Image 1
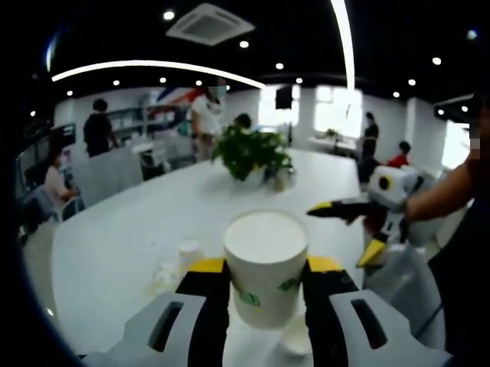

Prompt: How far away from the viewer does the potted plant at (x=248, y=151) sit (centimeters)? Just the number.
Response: 69

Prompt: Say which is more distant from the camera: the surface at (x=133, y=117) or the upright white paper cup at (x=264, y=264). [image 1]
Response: surface at (x=133, y=117)

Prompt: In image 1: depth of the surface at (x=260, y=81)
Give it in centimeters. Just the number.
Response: 491

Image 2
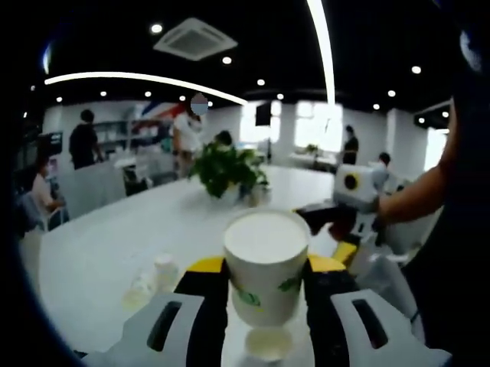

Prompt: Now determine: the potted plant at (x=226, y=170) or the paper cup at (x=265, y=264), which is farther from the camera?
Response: potted plant

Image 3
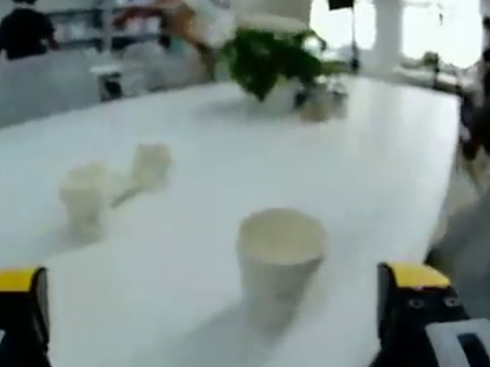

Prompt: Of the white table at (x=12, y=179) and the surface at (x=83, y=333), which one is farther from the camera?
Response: white table at (x=12, y=179)

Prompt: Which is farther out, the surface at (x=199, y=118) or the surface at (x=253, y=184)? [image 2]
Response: surface at (x=199, y=118)

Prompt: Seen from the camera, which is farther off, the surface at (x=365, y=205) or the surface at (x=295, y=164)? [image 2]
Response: surface at (x=295, y=164)

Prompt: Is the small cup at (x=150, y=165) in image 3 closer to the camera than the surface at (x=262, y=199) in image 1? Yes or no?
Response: yes

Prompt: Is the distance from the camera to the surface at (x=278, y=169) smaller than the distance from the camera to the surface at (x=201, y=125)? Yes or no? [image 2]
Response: no

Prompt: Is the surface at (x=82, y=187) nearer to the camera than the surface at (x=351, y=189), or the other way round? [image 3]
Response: surface at (x=82, y=187)

